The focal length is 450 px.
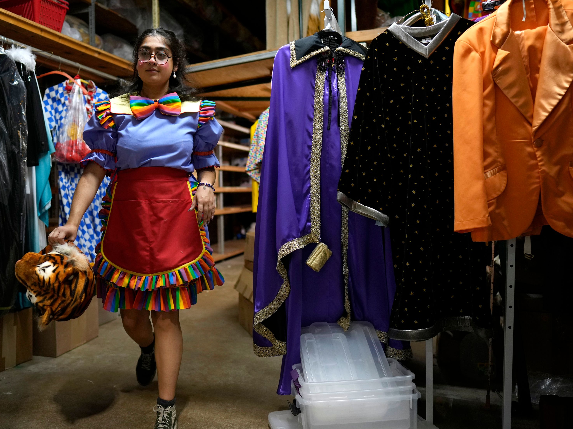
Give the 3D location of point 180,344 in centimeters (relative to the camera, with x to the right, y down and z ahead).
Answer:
(-42, 52, 180)

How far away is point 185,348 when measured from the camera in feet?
9.02

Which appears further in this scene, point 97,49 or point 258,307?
point 97,49

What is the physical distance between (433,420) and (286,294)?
0.79 m

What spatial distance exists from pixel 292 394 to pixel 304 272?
0.50 m

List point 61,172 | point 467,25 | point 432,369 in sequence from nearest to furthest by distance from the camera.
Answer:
point 467,25, point 432,369, point 61,172

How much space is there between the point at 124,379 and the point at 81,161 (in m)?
1.13

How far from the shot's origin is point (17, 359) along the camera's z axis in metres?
2.42

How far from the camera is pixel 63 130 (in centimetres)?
280

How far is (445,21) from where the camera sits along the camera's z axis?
163 centimetres

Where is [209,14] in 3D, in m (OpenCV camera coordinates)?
(-0.84, -2.18, 4.88)

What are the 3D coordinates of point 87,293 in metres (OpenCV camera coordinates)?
(-0.69, 0.27, 1.52)

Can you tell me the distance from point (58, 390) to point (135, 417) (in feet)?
1.70

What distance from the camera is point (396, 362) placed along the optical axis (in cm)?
173

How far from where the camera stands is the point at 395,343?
5.80 feet

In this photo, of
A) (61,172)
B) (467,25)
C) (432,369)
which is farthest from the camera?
(61,172)

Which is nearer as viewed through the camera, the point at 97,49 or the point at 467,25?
the point at 467,25

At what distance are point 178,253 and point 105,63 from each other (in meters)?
2.27

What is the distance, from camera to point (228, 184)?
711 centimetres

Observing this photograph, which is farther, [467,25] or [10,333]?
[10,333]

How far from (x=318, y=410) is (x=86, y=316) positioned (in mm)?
1916

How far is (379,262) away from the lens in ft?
5.84

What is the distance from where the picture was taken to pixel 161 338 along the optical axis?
5.72ft
